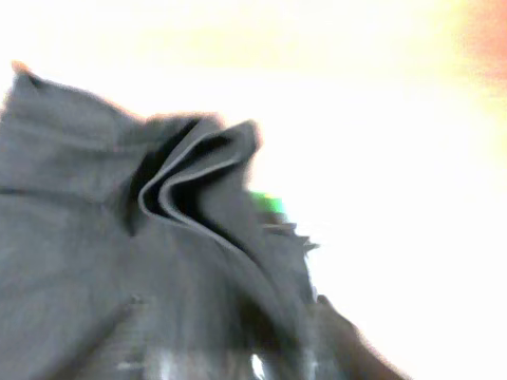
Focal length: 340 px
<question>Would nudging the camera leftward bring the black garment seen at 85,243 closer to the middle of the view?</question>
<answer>yes</answer>
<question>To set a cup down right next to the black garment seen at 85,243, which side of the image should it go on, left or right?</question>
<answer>left</answer>
